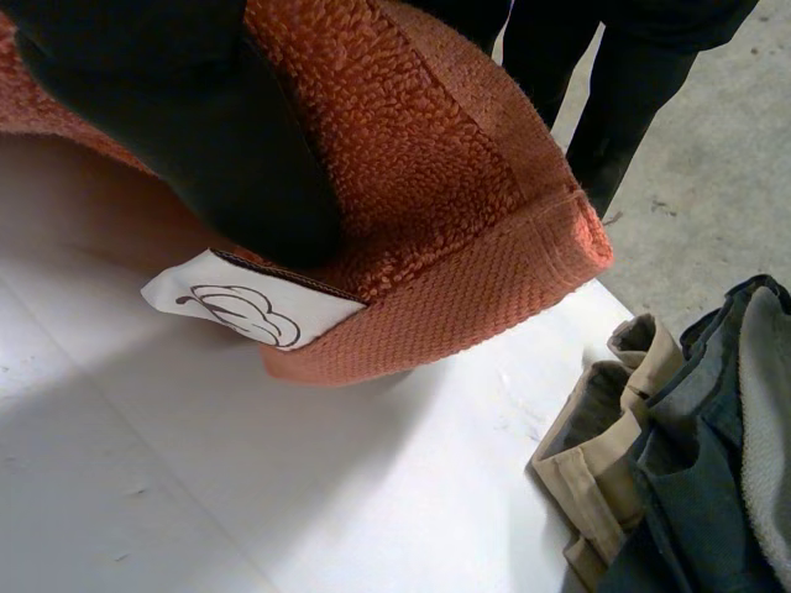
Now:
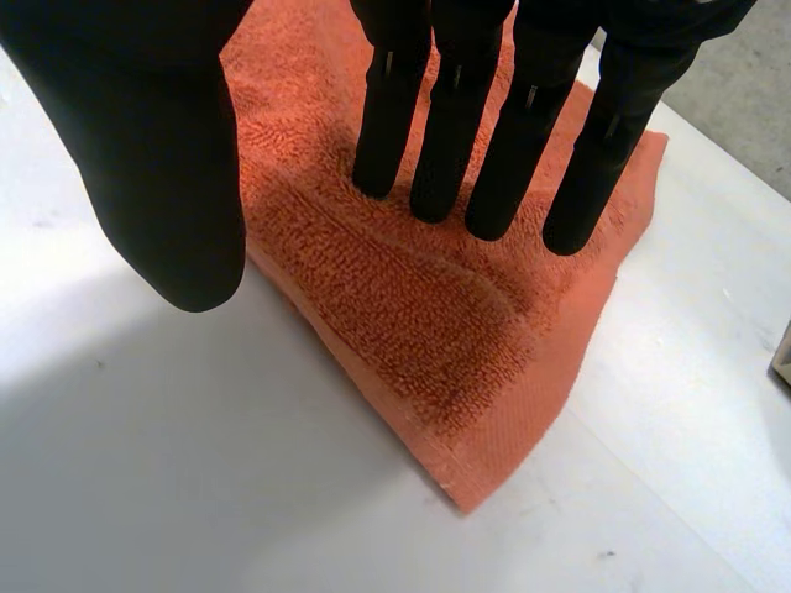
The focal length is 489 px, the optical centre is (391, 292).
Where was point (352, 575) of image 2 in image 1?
out of view
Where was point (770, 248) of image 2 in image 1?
[565, 328]
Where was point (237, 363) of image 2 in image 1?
out of view
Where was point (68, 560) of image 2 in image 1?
out of view
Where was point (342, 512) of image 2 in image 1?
out of view
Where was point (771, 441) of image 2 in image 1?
[512, 553]
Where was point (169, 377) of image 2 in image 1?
out of view
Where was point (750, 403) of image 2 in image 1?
[500, 508]
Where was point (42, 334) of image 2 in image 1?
out of view
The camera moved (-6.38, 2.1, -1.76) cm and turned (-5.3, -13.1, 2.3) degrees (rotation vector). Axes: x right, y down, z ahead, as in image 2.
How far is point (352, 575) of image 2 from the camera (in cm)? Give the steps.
In image 1: out of view, so can't triangulate
Depth by eye ≈ 10.1 cm
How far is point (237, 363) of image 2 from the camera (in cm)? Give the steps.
In image 1: out of view, so can't triangulate
Depth by eye ≈ 11.9 cm
